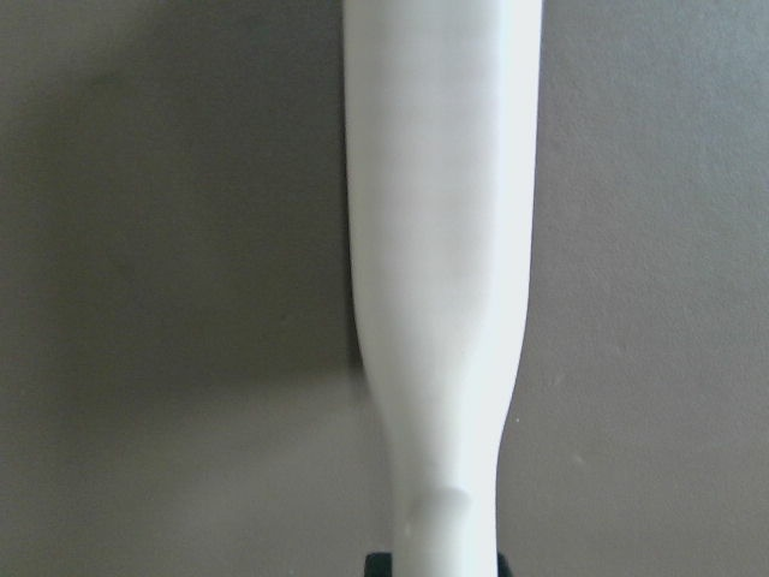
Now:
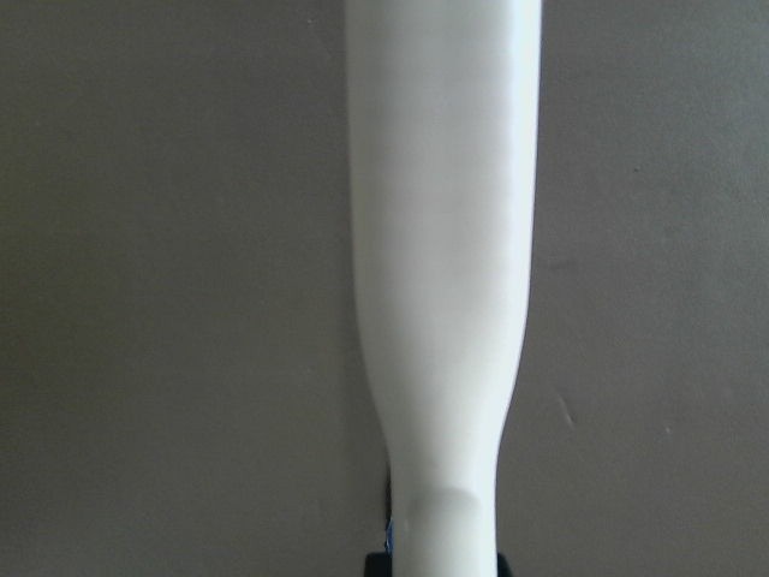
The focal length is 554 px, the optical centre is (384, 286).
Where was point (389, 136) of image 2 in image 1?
moved
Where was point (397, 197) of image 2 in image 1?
moved
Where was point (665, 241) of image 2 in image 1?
[249, 34]
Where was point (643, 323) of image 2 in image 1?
[233, 162]
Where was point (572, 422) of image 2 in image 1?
[151, 311]
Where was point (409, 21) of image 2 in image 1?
moved
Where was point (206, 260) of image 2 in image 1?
out of view
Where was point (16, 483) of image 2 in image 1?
out of view
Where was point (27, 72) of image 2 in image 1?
out of view
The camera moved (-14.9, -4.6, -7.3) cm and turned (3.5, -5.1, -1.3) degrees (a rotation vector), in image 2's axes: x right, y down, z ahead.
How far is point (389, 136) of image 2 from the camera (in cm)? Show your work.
In image 1: it moved, so can't triangulate
Depth ~ 10.5 cm
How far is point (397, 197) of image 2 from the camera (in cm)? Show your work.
In image 1: it moved, so can't triangulate
Depth ~ 10.5 cm
